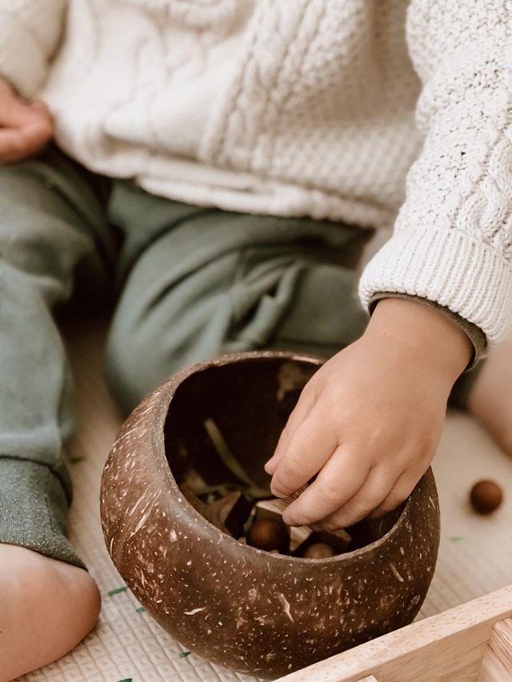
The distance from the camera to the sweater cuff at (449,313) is 49 cm.
